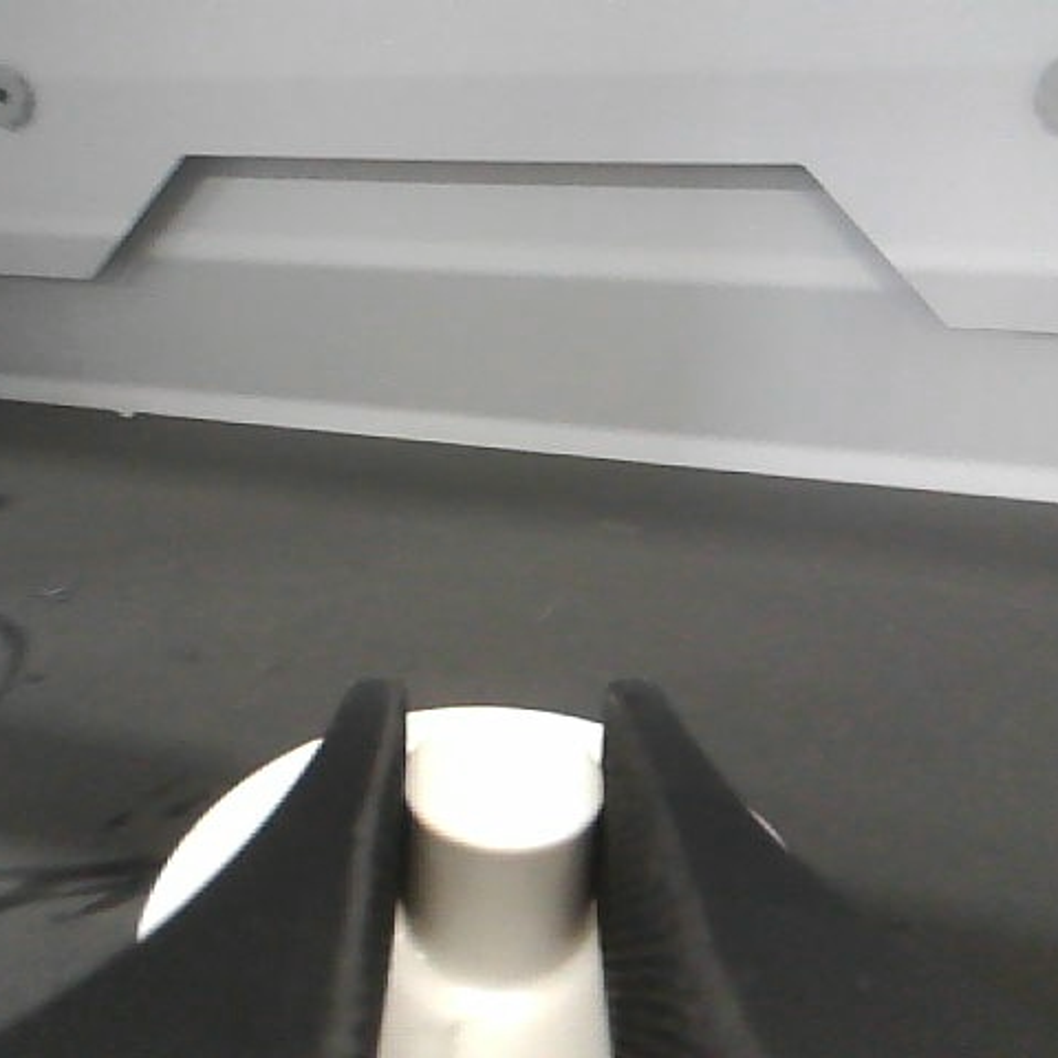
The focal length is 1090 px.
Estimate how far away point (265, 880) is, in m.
0.081
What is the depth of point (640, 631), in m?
0.609
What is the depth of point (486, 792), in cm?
10.7
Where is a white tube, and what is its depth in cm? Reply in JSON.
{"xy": [505, 803], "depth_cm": 10.7}
